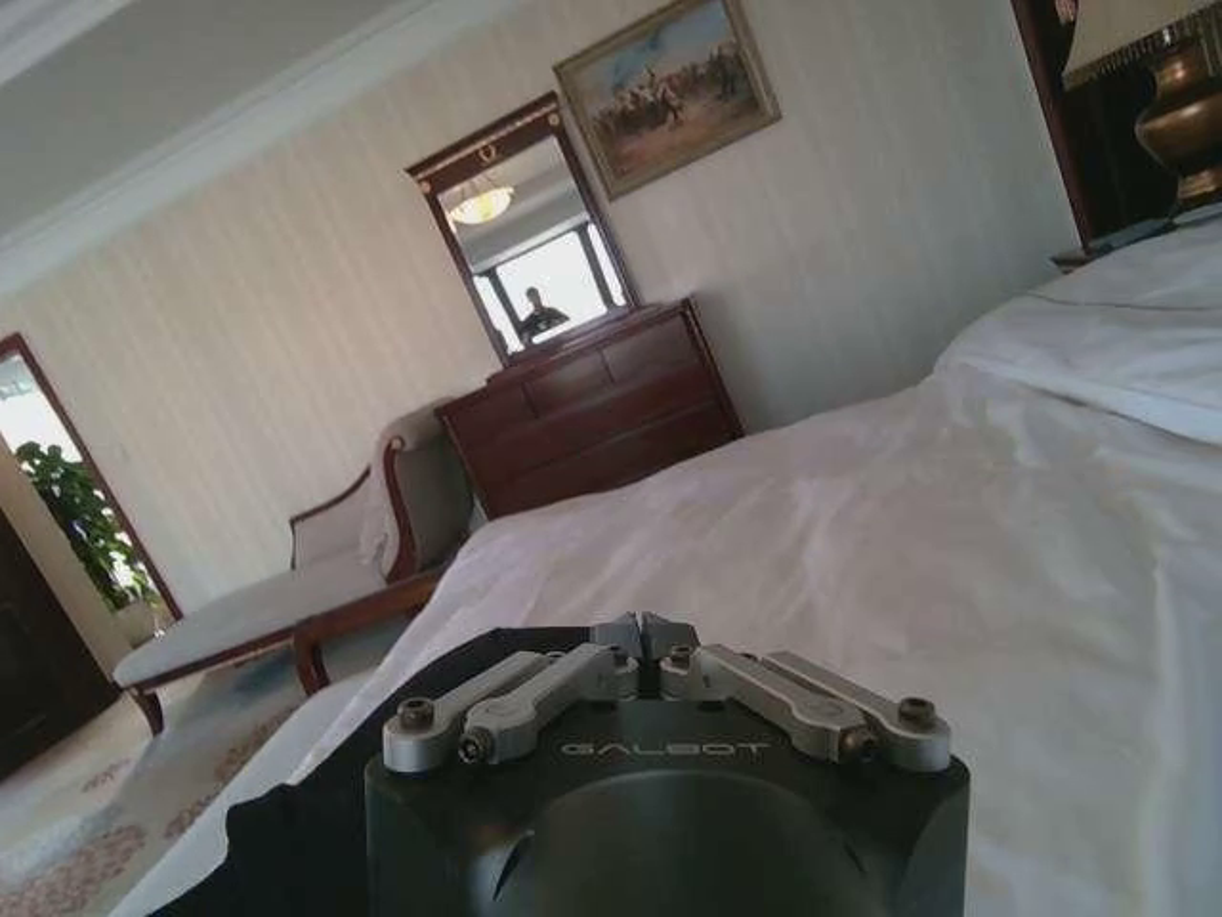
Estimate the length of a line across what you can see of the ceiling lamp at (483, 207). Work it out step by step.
Actual size ≈ 27.7 cm
Edge pixels: (453, 219), (512, 196)
Size in pixels = √((512 - 453)² + (219 - 196)²) = 63 px
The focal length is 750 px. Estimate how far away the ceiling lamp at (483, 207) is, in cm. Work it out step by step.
Depth = focal length × actual size / size in pixels = 750 × 27.7 / 63 = 329.8 cm
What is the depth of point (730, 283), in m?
3.205
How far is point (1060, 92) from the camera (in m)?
2.721
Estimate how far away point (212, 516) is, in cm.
383.5
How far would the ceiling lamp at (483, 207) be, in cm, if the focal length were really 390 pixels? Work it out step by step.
Depth = focal length × actual size / size in pixels = 390 × 27.7 / 63 = 171.5 cm
